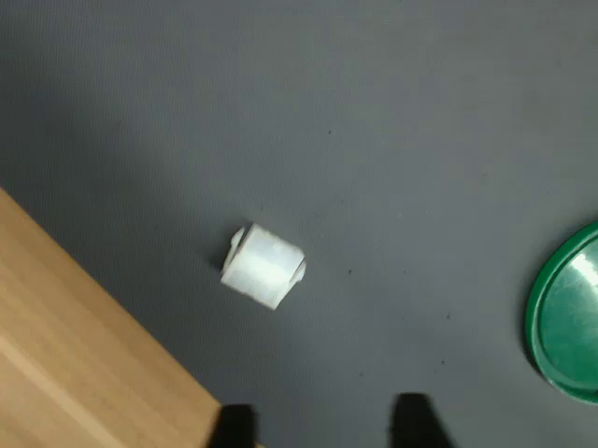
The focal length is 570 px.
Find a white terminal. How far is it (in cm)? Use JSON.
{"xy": [263, 266], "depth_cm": 21.9}
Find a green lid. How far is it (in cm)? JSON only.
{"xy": [570, 327], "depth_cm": 24.7}
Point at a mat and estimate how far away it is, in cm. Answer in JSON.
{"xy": [374, 111], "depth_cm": 21.8}
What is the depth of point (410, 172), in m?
0.226
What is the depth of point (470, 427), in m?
0.259
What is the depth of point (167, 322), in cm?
23.2
